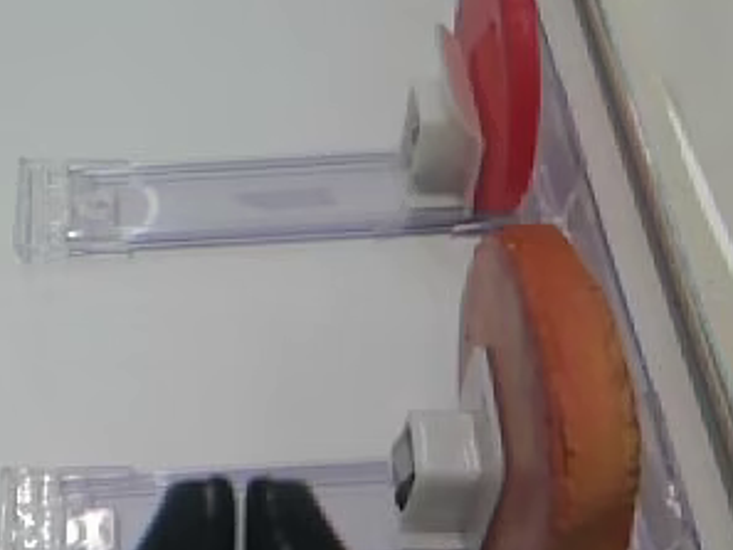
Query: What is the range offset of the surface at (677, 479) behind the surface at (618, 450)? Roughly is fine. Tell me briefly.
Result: Just about 7 centimeters.
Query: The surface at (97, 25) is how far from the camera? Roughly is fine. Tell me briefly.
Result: Roughly 39 centimeters.
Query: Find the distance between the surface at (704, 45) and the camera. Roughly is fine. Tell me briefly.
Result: Roughly 39 centimeters.
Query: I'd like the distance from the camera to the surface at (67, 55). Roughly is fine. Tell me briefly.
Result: The depth is 38 centimeters.
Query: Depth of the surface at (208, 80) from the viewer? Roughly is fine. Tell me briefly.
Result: Roughly 38 centimeters.
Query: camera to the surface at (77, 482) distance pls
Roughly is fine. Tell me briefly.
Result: The camera is 31 centimeters from the surface at (77, 482).
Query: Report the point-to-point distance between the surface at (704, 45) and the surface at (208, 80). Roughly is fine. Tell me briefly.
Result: Roughly 15 centimeters in a straight line.
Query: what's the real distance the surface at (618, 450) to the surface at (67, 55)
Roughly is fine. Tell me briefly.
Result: Estimated: 23 centimeters.
